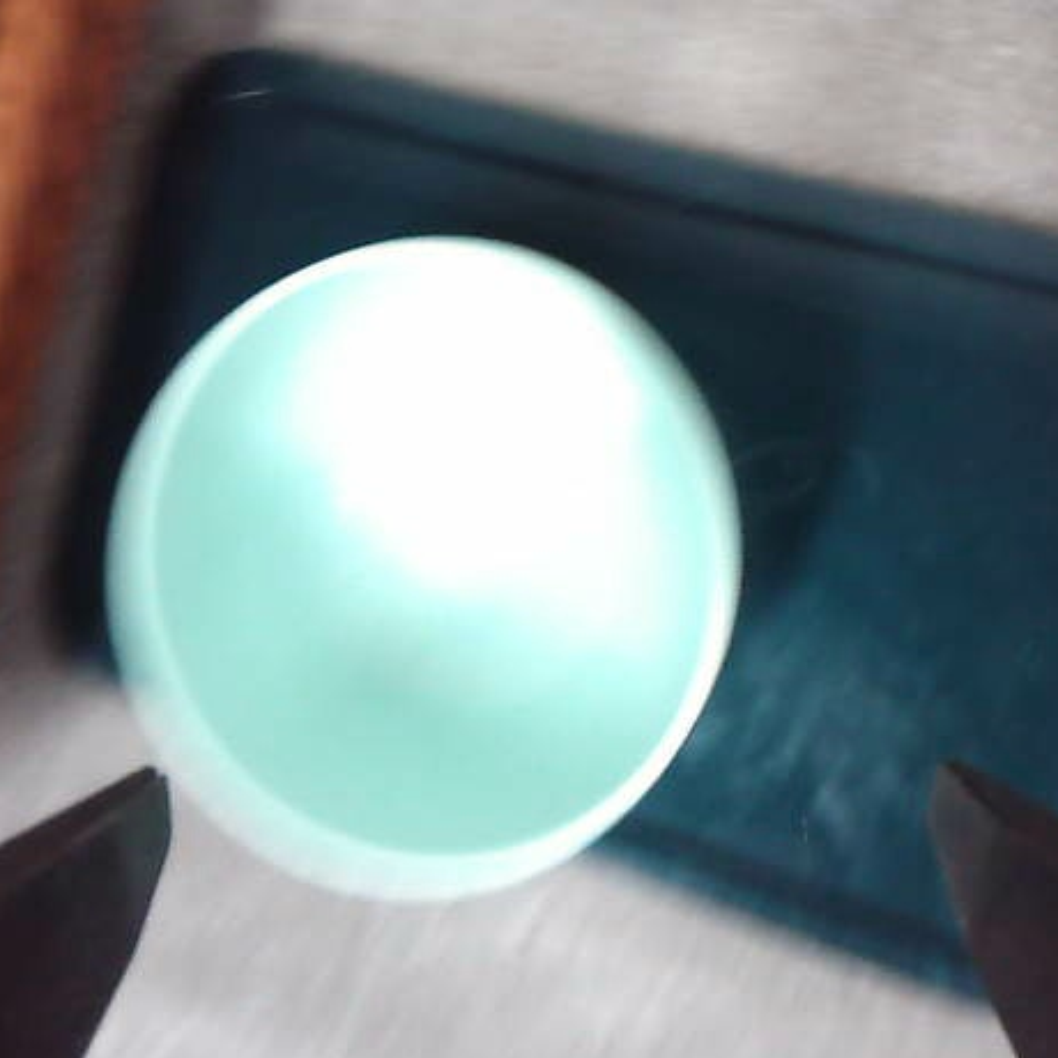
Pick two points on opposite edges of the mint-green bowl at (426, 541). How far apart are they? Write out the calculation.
Physical span ≈ 12.3 cm
Opposite edges: (293, 277), (559, 858)
Span in pixels = sqrt((559 - 293)^2 + (858 - 277)^2) = 639 px
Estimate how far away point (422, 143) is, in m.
0.248
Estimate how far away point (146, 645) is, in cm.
20.7
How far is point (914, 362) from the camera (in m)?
0.228
